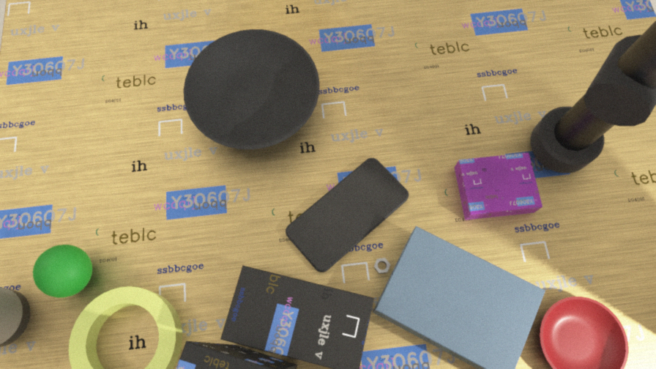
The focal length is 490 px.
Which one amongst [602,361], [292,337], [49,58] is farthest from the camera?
[49,58]

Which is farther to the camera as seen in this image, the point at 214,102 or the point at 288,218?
the point at 214,102

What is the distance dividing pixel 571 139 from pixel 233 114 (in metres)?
0.396

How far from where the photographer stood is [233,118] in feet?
2.021

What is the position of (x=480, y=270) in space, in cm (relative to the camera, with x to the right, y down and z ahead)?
(16.0, 9.0, 51.8)

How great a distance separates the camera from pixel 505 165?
1.864ft

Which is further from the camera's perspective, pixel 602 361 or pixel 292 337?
pixel 602 361

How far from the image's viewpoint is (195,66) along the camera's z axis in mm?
605

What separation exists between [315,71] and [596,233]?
37.9cm

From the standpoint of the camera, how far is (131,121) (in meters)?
0.621

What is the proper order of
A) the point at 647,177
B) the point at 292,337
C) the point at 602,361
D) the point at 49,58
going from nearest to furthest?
1. the point at 292,337
2. the point at 602,361
3. the point at 647,177
4. the point at 49,58

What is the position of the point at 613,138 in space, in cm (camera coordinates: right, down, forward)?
(35.2, -5.6, 60.6)

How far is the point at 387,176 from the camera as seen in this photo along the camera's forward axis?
1.919ft

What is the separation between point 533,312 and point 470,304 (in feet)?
0.210

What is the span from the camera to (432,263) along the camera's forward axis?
1.709 feet

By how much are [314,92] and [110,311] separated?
0.338 m

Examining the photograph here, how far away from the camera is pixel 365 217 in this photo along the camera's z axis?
1.866 feet

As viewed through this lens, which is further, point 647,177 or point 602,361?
point 647,177

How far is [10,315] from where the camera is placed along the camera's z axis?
0.512 meters

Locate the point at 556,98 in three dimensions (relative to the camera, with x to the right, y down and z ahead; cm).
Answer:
(28.9, -10.9, 62.5)

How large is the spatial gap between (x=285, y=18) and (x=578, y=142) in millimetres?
400

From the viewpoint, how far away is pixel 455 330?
49.9 centimetres

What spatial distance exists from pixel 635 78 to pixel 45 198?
636 mm
